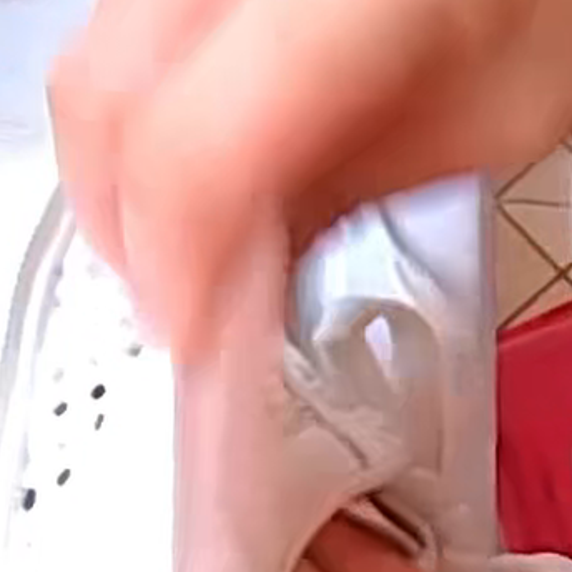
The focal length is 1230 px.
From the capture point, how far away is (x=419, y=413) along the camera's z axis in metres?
0.246

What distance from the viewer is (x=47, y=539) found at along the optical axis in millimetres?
197

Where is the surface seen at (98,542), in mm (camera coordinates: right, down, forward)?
(-29, 39, 192)

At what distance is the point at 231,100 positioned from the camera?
0.148 meters

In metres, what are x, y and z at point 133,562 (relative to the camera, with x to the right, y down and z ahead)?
(-0.023, 0.041, 0.187)

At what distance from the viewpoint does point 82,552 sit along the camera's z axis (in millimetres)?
192

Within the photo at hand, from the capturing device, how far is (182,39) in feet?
0.507

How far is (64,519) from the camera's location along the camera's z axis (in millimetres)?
199

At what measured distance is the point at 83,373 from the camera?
227 millimetres

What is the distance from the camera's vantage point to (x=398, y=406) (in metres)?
0.244

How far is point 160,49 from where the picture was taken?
15.7cm

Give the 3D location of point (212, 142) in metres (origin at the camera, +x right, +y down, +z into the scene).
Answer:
(-0.009, -0.017, 0.149)
